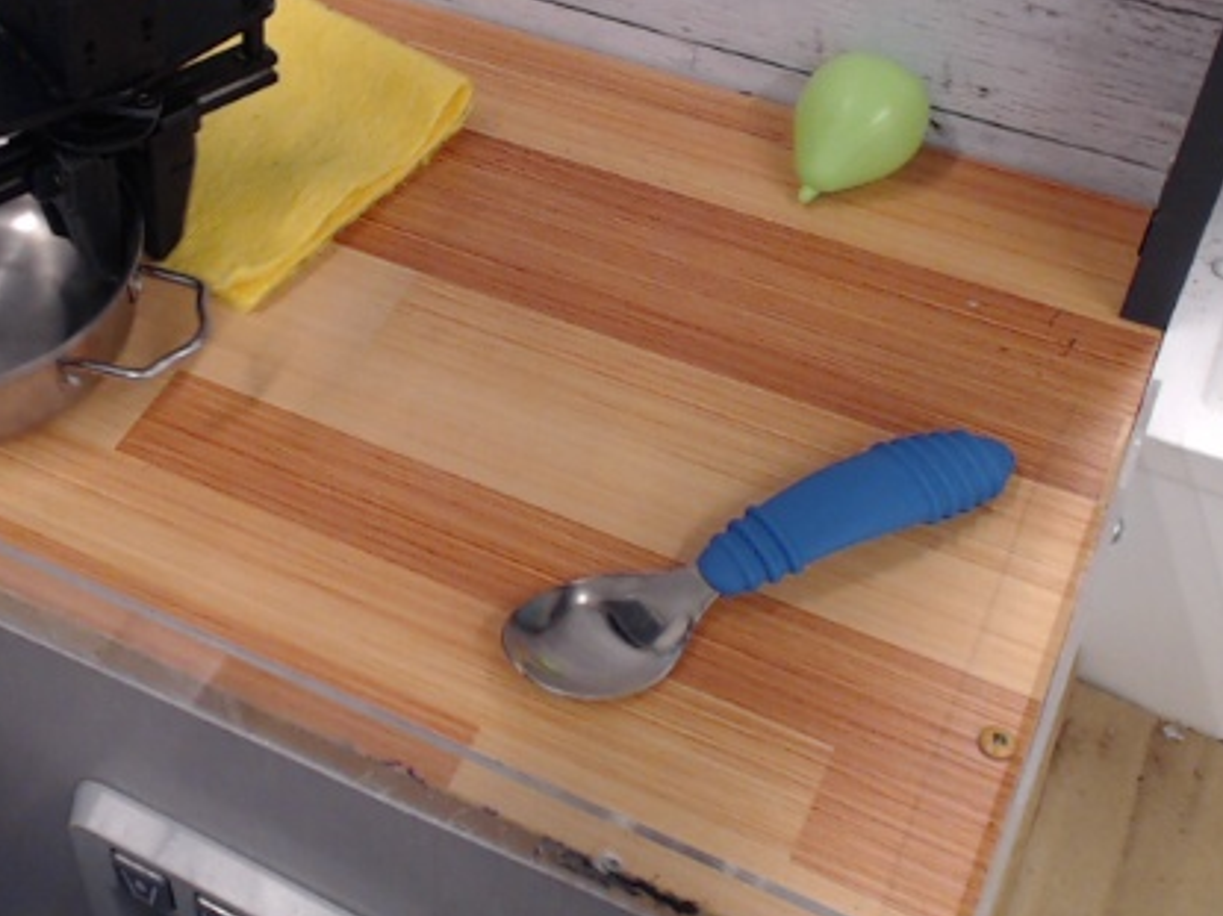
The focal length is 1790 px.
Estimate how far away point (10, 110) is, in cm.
43.7
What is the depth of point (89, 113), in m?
0.465
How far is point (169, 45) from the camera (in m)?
0.458
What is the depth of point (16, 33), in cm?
45.0
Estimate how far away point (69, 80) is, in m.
0.437
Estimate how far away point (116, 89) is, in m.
0.445
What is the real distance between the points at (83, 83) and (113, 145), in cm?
3.2
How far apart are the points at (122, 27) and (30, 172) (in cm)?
4.7
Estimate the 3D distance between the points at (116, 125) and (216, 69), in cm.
3.3
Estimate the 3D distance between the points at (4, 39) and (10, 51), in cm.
0.5
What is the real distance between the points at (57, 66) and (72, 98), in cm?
0.9
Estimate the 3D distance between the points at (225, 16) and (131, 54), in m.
0.034
